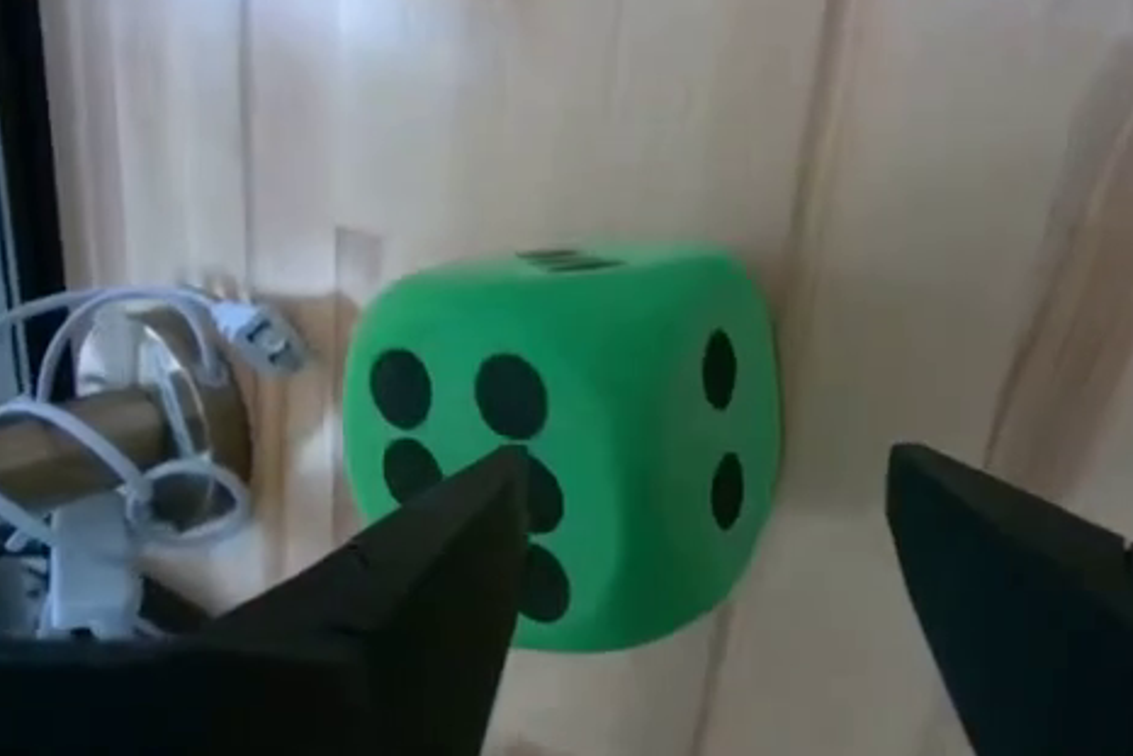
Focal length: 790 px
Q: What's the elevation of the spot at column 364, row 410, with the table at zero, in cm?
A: 7.9
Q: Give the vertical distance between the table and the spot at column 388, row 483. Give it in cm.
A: 8.0
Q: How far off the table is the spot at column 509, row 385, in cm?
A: 8.0
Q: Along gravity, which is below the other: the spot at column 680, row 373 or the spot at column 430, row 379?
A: spot at column 680, row 373
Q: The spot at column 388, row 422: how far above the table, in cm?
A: 8.0
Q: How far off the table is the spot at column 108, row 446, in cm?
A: 4.7
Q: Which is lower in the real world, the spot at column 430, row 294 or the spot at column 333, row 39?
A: spot at column 333, row 39
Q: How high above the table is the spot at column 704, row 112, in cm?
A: 0.0
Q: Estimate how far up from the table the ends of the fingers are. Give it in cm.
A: 9.9
